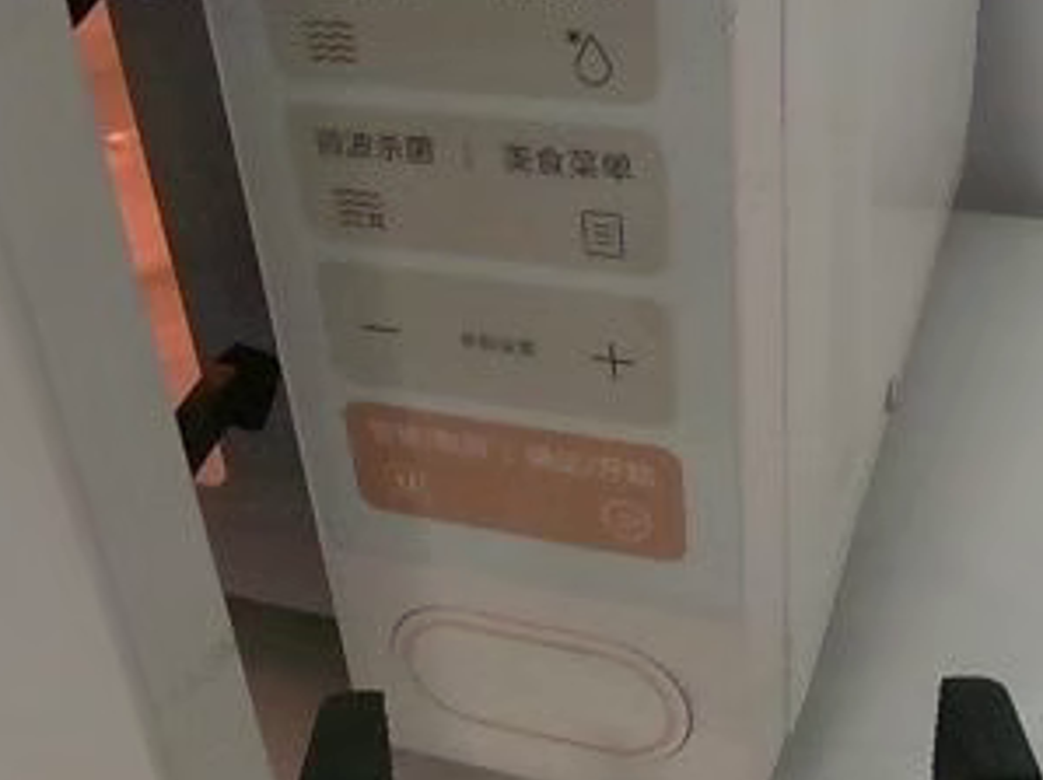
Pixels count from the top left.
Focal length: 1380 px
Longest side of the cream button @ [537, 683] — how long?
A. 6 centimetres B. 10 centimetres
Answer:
A
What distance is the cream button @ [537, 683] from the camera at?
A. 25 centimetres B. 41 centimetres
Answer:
A
